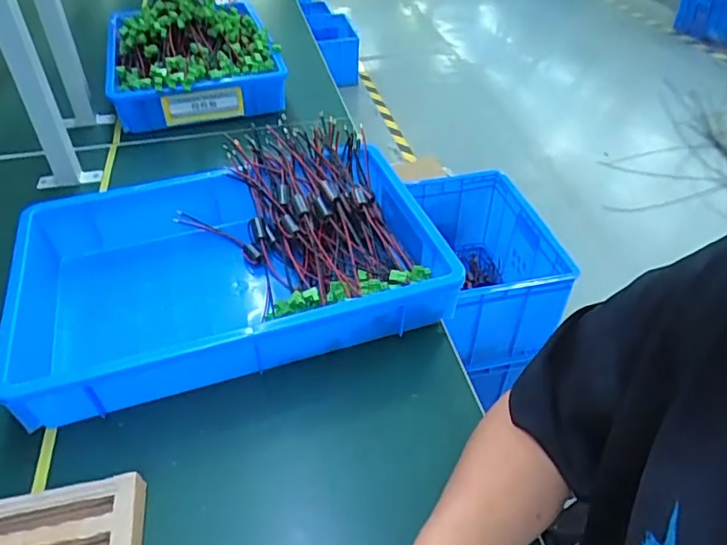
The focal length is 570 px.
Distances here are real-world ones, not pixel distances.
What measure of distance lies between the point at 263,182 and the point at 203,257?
0.114m

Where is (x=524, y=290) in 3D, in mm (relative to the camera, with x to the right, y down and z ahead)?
(295, 33, 1042)

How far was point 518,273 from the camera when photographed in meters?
1.233

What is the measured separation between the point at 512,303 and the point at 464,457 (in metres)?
0.670

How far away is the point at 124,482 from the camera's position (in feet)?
1.493

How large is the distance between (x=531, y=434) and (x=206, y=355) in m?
0.279

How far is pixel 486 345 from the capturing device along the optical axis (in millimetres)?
1123

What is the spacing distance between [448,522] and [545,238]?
0.882m

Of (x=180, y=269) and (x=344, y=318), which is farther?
(x=180, y=269)

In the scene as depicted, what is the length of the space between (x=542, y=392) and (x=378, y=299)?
0.174m

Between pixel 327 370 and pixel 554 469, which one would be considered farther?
pixel 327 370

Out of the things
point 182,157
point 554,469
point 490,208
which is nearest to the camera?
point 554,469

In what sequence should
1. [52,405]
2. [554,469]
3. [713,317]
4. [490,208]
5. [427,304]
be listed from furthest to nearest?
[490,208] > [427,304] > [52,405] > [554,469] > [713,317]

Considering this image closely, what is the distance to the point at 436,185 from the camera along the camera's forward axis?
125.8 centimetres

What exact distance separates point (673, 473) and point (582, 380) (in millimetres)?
90

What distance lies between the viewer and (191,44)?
2.757ft

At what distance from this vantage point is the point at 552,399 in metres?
0.403

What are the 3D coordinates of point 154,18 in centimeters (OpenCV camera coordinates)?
(-30.7, -37.3, 83.6)

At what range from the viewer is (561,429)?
15.65 inches

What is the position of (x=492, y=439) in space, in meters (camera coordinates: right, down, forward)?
(0.098, 0.127, 0.432)

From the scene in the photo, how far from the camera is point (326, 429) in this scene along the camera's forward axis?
0.526m

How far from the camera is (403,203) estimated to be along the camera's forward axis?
2.038 ft

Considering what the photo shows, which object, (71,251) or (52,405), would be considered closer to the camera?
(52,405)
